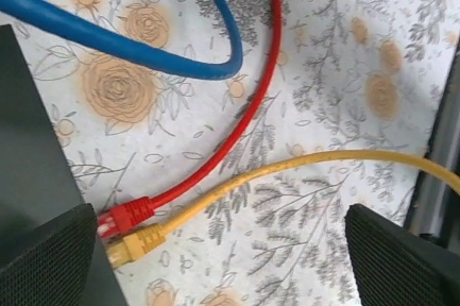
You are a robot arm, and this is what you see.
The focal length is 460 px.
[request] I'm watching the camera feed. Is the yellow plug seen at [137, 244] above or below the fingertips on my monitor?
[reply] below
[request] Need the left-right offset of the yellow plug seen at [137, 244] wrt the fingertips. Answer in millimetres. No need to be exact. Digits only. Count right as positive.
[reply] -43
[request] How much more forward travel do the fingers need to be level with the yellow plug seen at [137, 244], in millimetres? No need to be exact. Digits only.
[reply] 28
